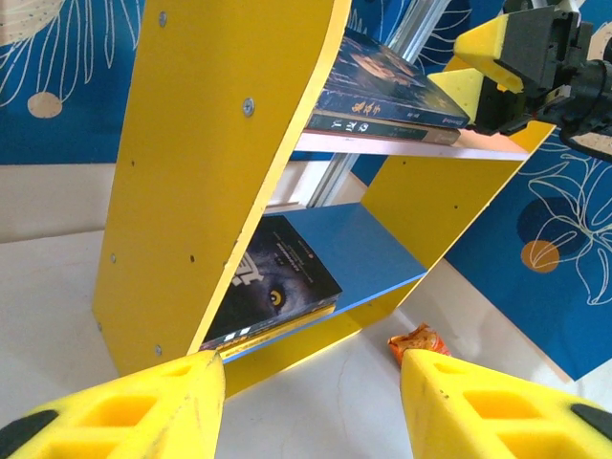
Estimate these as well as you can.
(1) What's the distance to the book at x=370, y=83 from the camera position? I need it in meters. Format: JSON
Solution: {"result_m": 0.260}
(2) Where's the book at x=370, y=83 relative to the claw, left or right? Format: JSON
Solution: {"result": "right"}
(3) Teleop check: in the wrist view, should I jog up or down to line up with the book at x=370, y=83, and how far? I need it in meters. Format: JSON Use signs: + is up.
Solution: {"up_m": 0.050}
